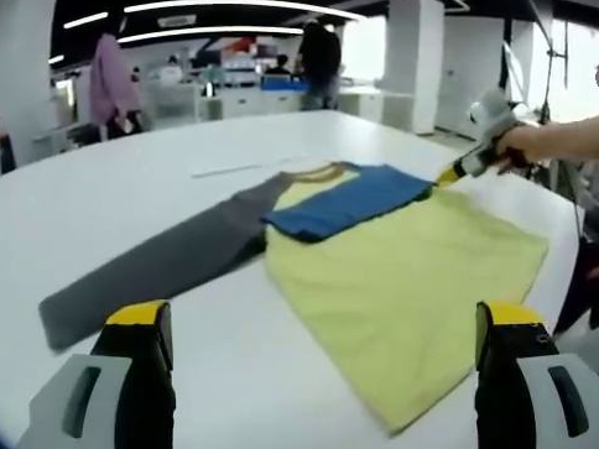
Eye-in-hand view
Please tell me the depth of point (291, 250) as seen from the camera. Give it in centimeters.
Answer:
about 29.6 centimeters
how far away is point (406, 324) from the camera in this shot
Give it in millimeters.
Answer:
about 210 millimeters
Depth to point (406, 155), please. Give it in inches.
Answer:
about 24.8 inches
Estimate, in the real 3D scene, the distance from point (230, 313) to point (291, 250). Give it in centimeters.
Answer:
about 10.2 centimeters
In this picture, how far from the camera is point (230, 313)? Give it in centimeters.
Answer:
about 22.7 centimeters
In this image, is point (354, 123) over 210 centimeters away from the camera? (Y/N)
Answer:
N
